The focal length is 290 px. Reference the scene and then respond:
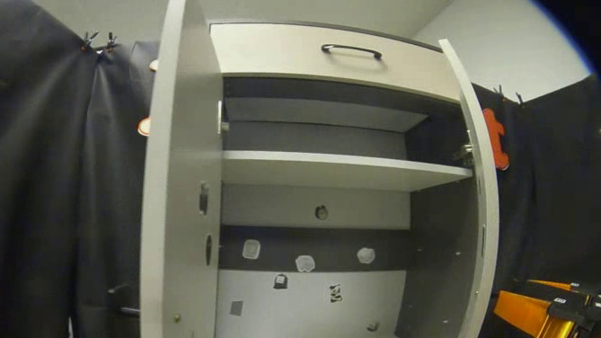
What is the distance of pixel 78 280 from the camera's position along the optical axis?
1.724 ft

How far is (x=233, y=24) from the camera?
477 millimetres

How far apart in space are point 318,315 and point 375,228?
272mm

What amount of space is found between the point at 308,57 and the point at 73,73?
2.136 feet

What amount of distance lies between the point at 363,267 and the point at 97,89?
0.960 m

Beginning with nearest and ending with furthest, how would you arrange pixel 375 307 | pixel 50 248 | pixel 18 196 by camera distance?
pixel 18 196 → pixel 50 248 → pixel 375 307

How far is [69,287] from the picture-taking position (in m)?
0.489

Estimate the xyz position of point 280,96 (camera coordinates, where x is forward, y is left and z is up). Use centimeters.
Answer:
(54.9, 3.0, 16.0)

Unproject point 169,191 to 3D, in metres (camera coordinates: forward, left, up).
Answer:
(0.146, 0.072, -0.013)

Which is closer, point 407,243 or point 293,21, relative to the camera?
point 293,21

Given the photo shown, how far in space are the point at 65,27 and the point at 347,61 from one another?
0.745 metres

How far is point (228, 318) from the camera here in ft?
1.912

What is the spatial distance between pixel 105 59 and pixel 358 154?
0.862 m

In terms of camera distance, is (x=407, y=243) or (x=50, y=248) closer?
(x=50, y=248)

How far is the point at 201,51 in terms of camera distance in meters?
0.257

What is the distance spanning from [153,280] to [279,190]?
1.825 feet

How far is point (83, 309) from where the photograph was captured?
0.510m

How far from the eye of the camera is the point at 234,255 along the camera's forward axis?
0.623m

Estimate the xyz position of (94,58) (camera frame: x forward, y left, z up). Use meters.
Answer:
(0.718, 0.620, 0.463)

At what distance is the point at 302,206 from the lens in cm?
67.6

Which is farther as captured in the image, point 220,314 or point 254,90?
point 220,314

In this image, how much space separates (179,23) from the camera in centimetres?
18.0

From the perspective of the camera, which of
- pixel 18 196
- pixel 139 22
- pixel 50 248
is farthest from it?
pixel 139 22
